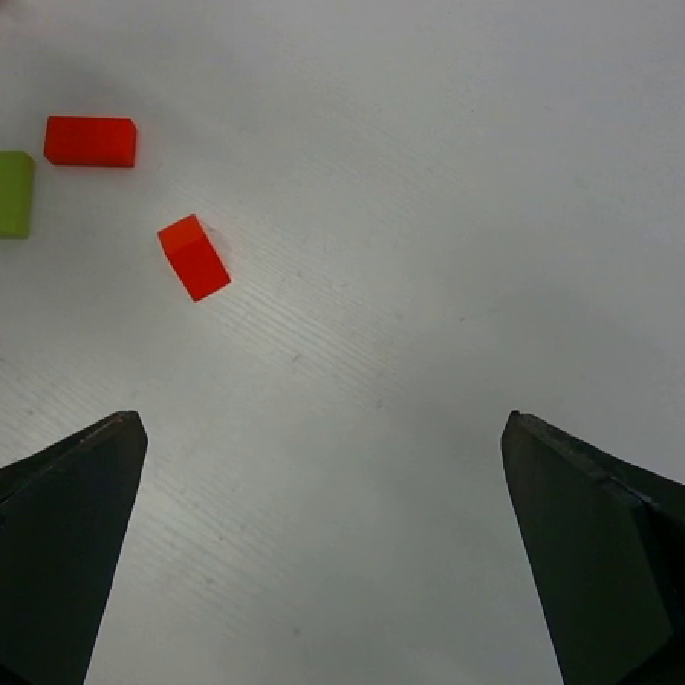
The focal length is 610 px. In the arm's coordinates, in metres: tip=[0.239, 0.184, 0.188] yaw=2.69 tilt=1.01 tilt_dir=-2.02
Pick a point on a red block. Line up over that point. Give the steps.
Red block: at (77, 141)
Going straight down, the gripper lands at: (322, 431)
Offset right in the image: about -0.142 m
Offset up in the image: about 0.165 m
Image right, in the arm's axes = (cos(yaw), sin(yaw)) = (cos(2.69), sin(2.69)) = (-0.900, 0.436)
Image up, in the arm's axes = (-sin(yaw), cos(yaw)) = (-0.436, -0.900)
Move = offset right * image right + offset up * image up = -0.142 * (-0.900, 0.436) + 0.165 * (-0.436, -0.900) = (0.056, -0.210) m
Target = tip + move = (0.239, 0.184) + (0.056, -0.210) = (0.295, -0.026) m
Distance to move = sqrt(0.056^2 + (-0.210)^2) = 0.217 m
Lined up before the move (within 0.02 m)? 0.217 >= 0.02, so no
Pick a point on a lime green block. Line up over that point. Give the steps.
Lime green block: at (3, 184)
Going straight down, the gripper lands at: (322, 431)
Offset right in the image: about -0.183 m
Offset up in the image: about 0.140 m
Image right, in the arm's axes = (cos(yaw), sin(yaw)) = (cos(2.69), sin(2.69)) = (-0.900, 0.436)
Image up, in the arm's axes = (-sin(yaw), cos(yaw)) = (-0.436, -0.900)
Move = offset right * image right + offset up * image up = -0.183 * (-0.900, 0.436) + 0.140 * (-0.436, -0.900) = (0.104, -0.206) m
Target = tip + move = (0.239, 0.184) + (0.104, -0.206) = (0.343, -0.022) m
Distance to move = sqrt(0.104^2 + (-0.206)^2) = 0.231 m
Lined up before the move (within 0.02 m)? 0.231 >= 0.02, so no
